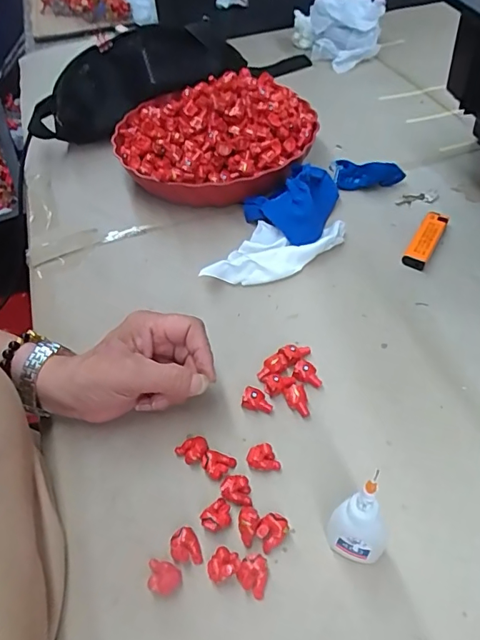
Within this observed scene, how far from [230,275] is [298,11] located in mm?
588

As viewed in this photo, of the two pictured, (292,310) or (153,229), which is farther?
(153,229)

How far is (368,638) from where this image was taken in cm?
28.4

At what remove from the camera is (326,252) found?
48.9 cm

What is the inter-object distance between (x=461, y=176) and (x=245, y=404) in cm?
38.9

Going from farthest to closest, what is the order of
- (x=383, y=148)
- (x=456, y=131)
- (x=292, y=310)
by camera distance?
(x=383, y=148) → (x=456, y=131) → (x=292, y=310)

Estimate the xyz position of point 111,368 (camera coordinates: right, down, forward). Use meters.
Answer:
(-0.091, 0.035, 0.340)

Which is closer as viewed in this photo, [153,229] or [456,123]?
[153,229]

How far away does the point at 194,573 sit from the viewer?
12.31 inches

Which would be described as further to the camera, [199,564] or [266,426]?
[266,426]

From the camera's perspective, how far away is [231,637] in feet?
0.95

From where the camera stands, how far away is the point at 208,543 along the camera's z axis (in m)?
0.32

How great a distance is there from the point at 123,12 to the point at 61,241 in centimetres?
65.8

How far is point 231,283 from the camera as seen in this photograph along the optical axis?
0.46 m

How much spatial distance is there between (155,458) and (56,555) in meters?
0.09

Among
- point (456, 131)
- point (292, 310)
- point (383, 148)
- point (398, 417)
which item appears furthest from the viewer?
point (383, 148)

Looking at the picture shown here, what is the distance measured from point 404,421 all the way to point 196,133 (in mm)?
365

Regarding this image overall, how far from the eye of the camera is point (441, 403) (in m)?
0.38

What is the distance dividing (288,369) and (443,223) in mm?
240

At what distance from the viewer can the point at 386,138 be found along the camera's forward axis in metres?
0.70

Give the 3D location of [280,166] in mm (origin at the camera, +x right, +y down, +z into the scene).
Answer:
(44, -167, 520)

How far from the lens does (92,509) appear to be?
34.4cm

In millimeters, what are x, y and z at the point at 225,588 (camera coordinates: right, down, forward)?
(-9, 171, 306)
